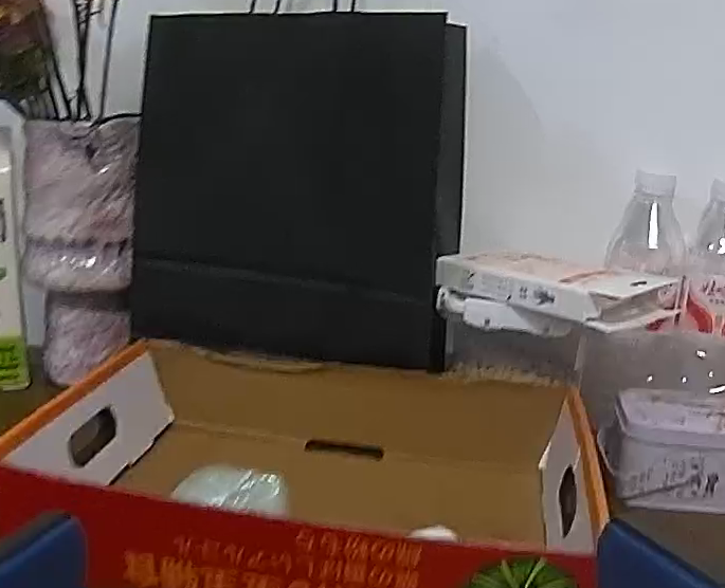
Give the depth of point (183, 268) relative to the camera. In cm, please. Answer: roughly 61.5 cm
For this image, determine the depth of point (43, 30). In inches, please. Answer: roughly 22.6 in
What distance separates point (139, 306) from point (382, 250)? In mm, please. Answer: roughly 215 mm
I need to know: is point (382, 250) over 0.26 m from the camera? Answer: yep
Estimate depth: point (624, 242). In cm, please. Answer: roughly 60.9 cm
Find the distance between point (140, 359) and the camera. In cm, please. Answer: roughly 57.2 cm
